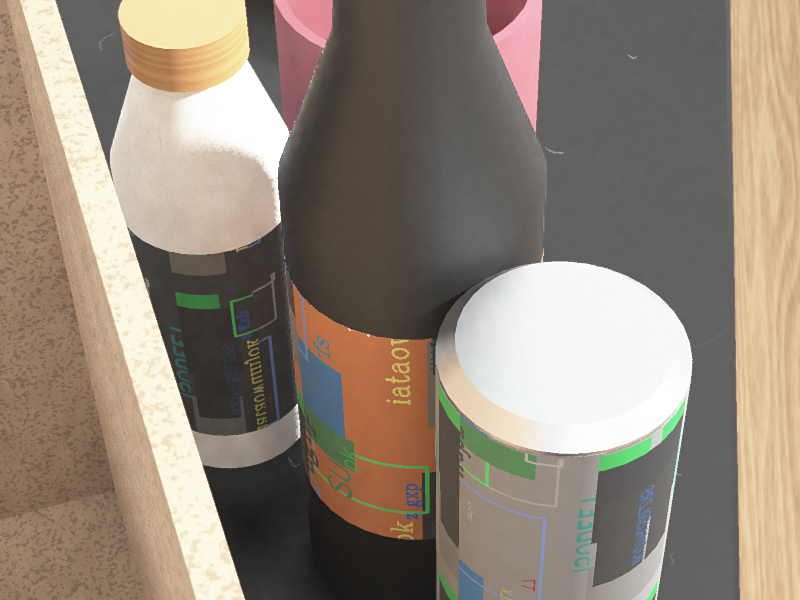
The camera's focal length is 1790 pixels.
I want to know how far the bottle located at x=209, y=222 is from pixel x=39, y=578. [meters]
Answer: 0.116 metres
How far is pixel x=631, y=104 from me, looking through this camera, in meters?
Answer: 0.621 metres
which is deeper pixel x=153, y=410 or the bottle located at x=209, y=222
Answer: The bottle located at x=209, y=222
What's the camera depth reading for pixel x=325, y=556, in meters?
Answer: 0.476 metres
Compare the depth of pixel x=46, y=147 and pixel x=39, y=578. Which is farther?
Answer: Pixel x=39, y=578
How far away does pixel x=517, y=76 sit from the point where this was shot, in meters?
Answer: 0.496 metres
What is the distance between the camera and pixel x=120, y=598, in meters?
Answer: 0.482 metres
